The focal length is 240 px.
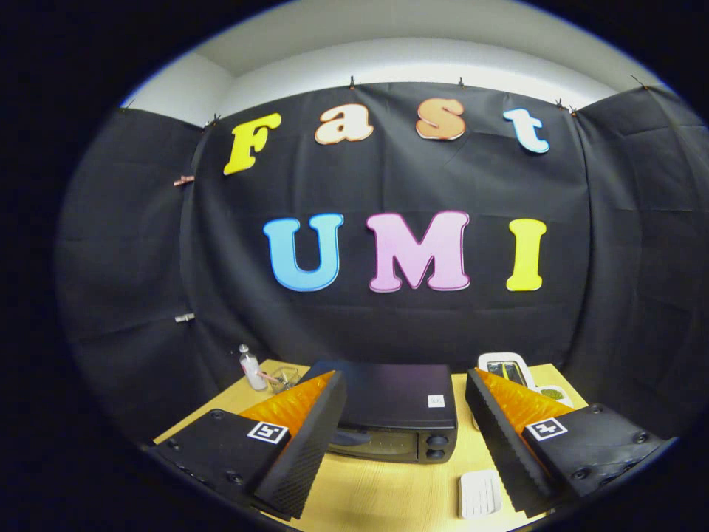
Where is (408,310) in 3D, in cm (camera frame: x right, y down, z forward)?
(18.6, 18.1, 82.5)

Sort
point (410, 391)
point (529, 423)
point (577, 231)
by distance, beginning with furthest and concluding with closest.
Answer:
point (577, 231), point (410, 391), point (529, 423)

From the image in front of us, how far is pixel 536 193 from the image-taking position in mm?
681

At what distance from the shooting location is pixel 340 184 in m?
0.84

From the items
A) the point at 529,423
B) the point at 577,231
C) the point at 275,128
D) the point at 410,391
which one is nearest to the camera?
the point at 529,423

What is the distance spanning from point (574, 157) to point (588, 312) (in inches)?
30.93

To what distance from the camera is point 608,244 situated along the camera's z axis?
21.76 inches

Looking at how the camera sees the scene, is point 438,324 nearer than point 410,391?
No

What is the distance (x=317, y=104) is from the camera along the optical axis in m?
0.83

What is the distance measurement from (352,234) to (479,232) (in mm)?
446

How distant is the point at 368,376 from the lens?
0.47 metres

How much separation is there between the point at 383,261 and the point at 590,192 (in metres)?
0.95

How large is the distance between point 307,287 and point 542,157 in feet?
3.64

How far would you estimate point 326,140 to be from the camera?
0.83 metres

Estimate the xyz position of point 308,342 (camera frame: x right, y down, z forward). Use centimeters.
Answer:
(-19.7, 34.6, 92.2)

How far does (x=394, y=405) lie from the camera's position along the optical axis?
35.7 centimetres

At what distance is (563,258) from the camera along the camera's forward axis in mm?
674

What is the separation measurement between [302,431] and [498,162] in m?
0.98

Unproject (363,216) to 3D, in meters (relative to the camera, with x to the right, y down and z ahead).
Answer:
(0.028, -0.197, 0.833)

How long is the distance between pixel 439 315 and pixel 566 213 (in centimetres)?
70.2

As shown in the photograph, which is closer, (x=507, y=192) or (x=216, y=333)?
(x=507, y=192)

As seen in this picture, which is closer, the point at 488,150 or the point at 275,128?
the point at 488,150

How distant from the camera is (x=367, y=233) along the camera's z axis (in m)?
0.83
